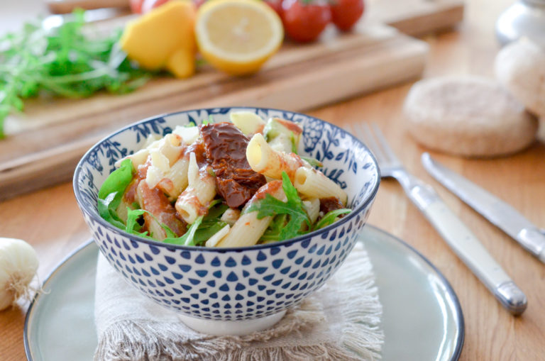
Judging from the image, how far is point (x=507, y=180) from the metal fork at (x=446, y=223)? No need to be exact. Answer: approximately 114 millimeters
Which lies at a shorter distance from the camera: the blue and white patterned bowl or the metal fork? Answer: the blue and white patterned bowl
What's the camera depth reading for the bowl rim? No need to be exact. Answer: approximately 377 millimeters
